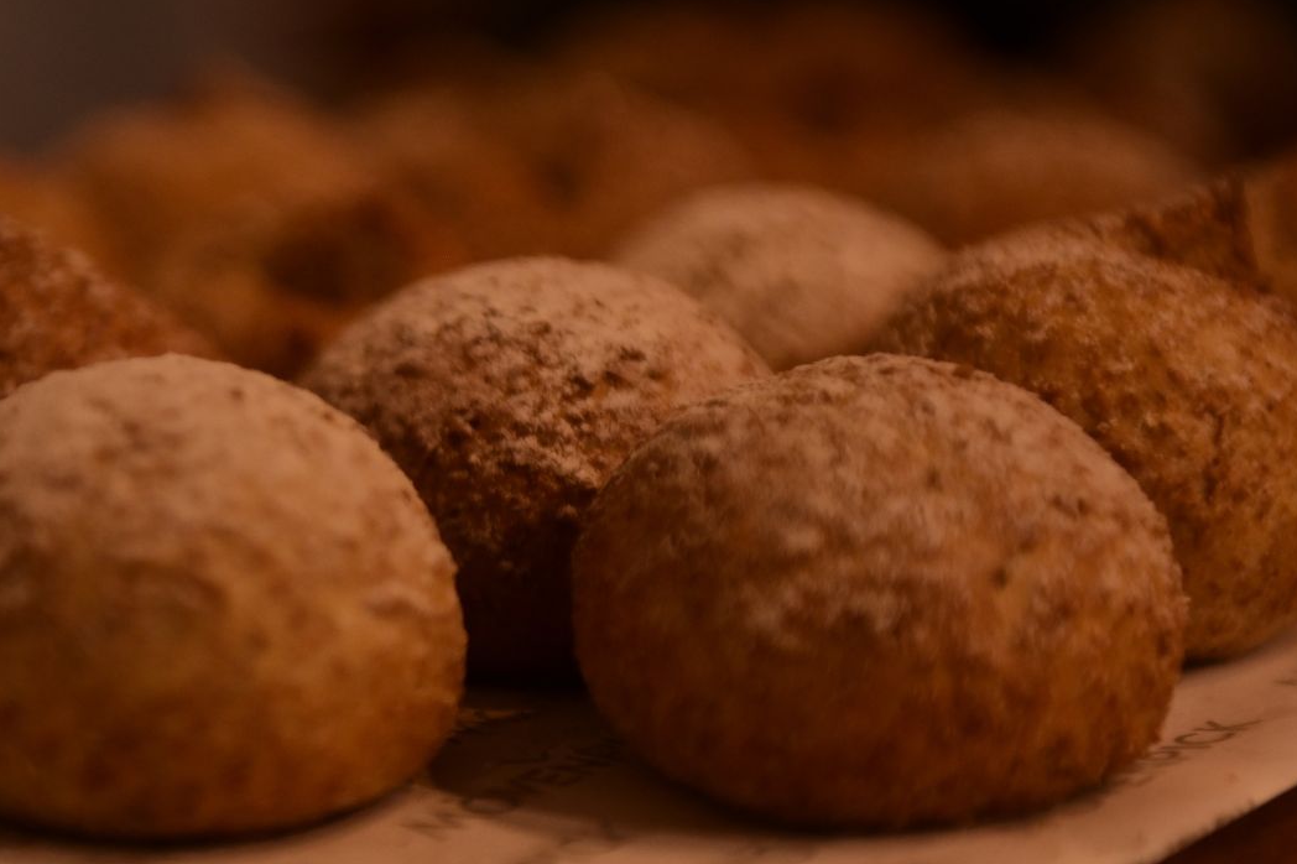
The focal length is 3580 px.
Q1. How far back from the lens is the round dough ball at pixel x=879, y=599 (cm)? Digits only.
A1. 34.7

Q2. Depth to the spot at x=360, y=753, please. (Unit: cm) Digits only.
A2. 35.1

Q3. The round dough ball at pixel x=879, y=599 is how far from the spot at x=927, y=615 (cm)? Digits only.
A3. 0.5

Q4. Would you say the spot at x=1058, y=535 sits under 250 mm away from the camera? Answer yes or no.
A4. No.

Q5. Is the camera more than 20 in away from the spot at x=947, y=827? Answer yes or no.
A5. No.

